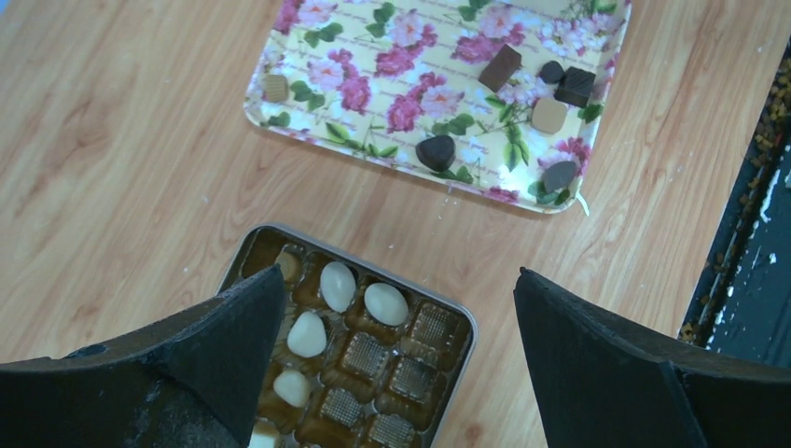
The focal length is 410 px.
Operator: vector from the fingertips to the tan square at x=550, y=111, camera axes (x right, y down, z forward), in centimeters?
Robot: [12.5, -11.4, 18.5]
